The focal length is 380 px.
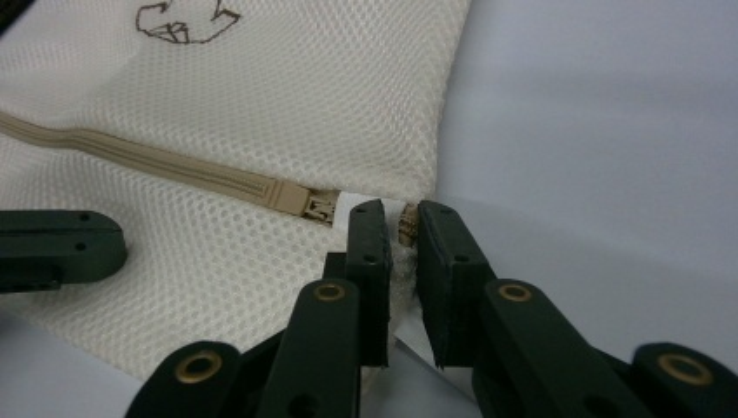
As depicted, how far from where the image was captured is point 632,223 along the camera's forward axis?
106 millimetres

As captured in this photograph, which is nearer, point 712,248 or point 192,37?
point 712,248

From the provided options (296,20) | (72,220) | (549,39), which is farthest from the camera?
(296,20)

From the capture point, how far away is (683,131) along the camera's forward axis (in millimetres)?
113

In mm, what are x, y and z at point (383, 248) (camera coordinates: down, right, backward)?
(8, 4, -81)

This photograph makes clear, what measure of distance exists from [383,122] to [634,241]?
0.084 metres

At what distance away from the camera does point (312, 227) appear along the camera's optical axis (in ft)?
0.371

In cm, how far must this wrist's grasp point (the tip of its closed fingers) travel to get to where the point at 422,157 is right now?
2.5

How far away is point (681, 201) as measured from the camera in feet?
0.345

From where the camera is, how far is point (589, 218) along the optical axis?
0.110 meters

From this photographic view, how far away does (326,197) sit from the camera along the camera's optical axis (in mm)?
118

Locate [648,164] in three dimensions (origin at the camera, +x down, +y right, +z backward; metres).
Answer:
(-0.014, 0.084, -0.112)

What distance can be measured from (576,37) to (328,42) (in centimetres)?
9.9

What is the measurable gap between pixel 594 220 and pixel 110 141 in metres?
0.191

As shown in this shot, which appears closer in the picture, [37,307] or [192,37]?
[37,307]

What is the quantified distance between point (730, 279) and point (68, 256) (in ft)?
0.579

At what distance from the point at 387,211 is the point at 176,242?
0.248ft

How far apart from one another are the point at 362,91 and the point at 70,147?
13.9 centimetres

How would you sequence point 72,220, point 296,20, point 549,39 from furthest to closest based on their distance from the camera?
point 296,20 → point 549,39 → point 72,220

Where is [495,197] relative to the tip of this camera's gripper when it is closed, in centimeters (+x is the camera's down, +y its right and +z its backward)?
(-1.2, 3.1, -0.7)

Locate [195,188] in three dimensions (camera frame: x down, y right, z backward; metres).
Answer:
(-0.008, -0.063, -0.138)

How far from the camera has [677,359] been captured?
0.056 metres

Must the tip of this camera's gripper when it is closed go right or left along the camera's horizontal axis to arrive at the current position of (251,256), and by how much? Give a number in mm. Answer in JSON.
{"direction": "left", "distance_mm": 44}

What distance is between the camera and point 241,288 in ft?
0.368

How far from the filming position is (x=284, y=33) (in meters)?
0.176

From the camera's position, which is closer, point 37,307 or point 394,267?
point 394,267

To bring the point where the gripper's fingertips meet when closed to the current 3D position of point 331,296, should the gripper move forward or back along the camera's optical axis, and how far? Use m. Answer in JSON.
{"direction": "back", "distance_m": 0.043}
